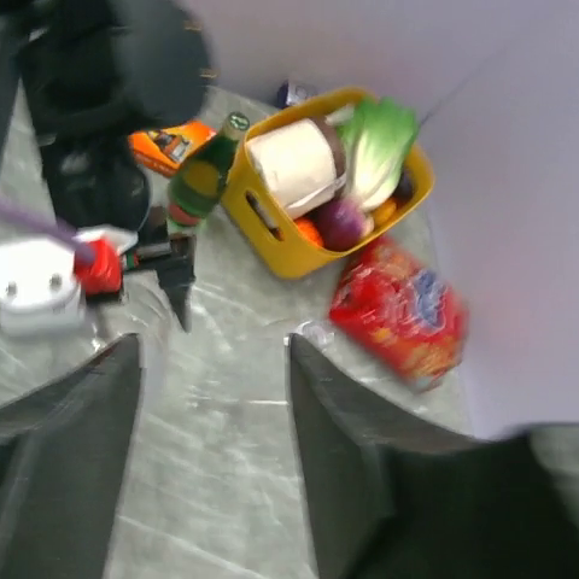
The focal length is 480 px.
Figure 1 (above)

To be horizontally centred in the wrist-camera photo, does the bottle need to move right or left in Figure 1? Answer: right
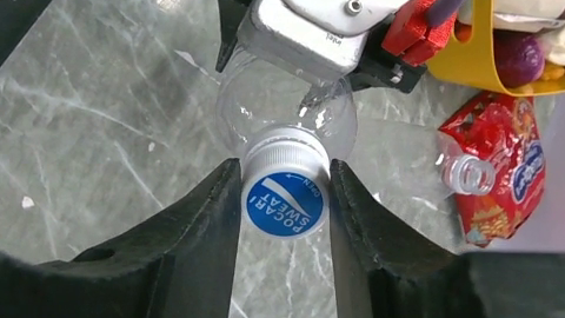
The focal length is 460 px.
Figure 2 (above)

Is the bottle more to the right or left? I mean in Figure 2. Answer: right
